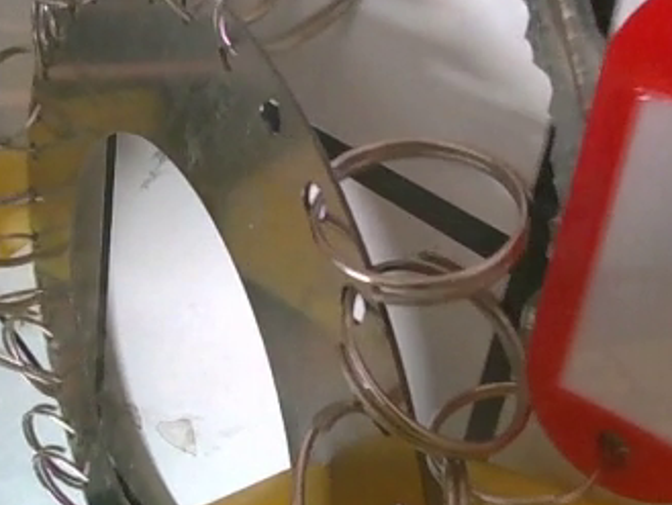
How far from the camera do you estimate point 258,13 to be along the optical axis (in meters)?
0.115

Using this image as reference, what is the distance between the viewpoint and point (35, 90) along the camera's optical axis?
0.157 m

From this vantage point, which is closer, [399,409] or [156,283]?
[399,409]

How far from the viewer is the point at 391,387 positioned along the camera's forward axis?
0.085 metres

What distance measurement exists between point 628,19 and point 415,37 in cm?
3.0

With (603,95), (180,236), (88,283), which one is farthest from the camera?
(88,283)

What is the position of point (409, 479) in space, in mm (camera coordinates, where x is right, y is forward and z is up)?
(7, 82, -23)

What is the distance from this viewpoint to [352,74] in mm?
104

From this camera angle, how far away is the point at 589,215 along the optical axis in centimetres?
7.7

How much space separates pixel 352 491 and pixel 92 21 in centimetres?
8.6

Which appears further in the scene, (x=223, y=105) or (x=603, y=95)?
(x=223, y=105)

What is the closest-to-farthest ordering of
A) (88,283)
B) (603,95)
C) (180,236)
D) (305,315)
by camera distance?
(603,95)
(305,315)
(180,236)
(88,283)

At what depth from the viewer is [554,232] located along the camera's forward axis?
0.081m

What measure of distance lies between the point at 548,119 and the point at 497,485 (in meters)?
0.038

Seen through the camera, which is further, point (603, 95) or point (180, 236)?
point (180, 236)

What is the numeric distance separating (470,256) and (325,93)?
3.2cm

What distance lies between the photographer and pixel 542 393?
3.31 inches

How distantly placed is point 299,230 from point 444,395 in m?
0.028

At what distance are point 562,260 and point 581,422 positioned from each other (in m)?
0.017

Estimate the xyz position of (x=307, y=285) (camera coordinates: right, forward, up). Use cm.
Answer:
(-0.3, 9.3, -0.4)

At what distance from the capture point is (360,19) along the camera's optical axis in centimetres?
10.1

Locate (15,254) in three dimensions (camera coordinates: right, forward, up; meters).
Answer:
(-0.075, 0.192, 0.000)

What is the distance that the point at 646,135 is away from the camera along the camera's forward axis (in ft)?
0.233
